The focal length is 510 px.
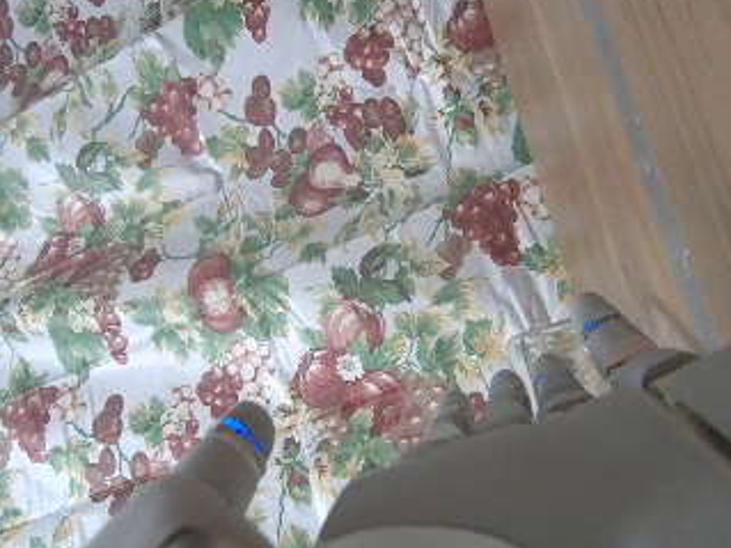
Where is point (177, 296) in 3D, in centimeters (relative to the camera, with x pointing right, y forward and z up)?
(-21.3, 57.8, -2.6)

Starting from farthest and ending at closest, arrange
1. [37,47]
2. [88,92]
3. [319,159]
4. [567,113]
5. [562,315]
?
[37,47], [88,92], [319,159], [562,315], [567,113]

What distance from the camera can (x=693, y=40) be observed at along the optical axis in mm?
196

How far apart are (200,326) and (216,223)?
0.118 m

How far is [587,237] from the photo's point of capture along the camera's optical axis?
0.398 metres

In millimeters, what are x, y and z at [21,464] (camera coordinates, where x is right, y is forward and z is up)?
(-422, 613, -217)

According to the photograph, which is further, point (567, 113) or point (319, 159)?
point (319, 159)

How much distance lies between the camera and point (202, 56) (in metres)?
0.643

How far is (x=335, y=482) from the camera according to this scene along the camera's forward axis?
1.706 feet

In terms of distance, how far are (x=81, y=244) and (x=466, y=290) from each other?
19.95 inches

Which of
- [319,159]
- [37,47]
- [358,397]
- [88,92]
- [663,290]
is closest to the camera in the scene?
[663,290]

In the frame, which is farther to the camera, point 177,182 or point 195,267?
point 177,182

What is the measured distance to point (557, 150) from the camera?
421mm

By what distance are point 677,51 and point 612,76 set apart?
0.071m

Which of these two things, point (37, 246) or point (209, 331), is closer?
point (209, 331)

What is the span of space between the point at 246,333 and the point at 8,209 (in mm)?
390

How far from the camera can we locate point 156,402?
594 mm

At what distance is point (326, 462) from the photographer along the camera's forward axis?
1.742 ft

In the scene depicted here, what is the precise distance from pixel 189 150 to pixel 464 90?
344 mm

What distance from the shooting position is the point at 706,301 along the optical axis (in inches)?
9.18

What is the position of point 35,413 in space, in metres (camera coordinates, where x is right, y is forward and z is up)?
(-0.408, 0.621, -0.161)

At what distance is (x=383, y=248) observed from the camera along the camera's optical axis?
0.542 metres

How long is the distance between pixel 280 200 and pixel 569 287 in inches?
13.13
